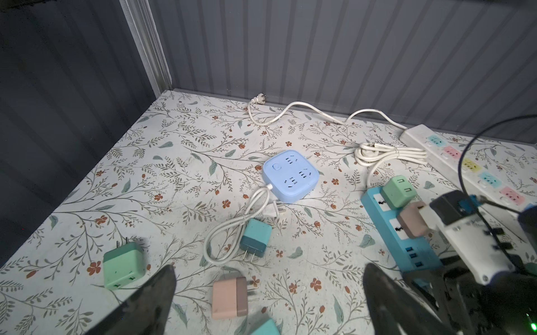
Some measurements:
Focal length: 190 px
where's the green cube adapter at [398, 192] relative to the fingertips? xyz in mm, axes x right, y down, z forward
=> (222, -11, 228)
